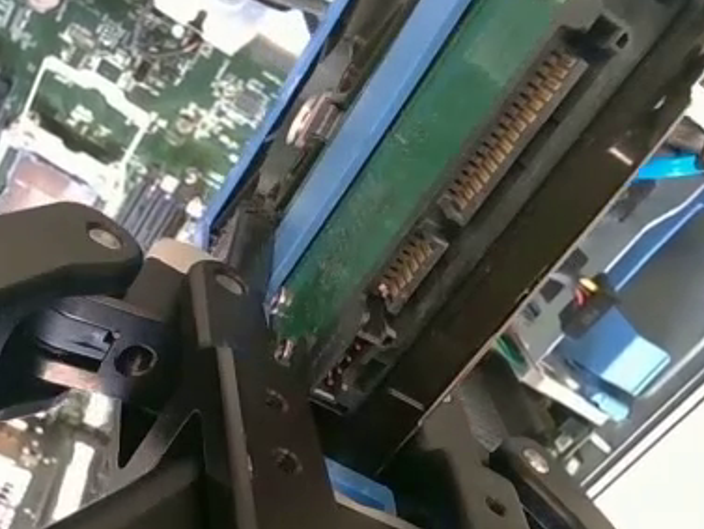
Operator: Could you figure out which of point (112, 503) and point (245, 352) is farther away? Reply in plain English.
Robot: It's point (245, 352).
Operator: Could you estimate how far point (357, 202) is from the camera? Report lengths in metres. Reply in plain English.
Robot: 0.123m, roughly.
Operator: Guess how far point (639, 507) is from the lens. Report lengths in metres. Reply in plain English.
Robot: About 0.652m from the camera.
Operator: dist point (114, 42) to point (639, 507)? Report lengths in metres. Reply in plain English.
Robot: approx 0.561m
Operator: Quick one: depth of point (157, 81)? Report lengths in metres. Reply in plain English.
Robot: 0.423m or so.
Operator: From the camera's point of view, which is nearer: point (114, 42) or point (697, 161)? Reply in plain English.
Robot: Point (697, 161) is closer to the camera.
